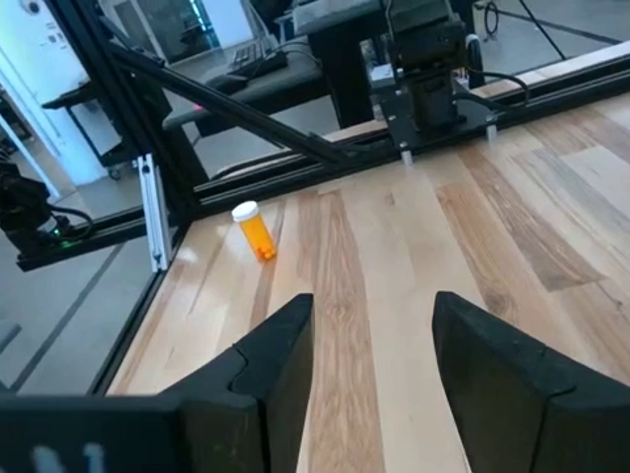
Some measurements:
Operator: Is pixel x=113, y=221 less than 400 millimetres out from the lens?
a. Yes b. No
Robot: b
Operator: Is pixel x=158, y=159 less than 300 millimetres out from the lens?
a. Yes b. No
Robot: b
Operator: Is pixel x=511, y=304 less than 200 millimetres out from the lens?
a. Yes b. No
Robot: b
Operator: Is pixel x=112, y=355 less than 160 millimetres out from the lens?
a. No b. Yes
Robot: a
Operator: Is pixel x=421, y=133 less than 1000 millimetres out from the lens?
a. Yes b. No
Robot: a
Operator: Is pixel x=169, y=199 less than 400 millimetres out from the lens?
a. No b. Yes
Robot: a
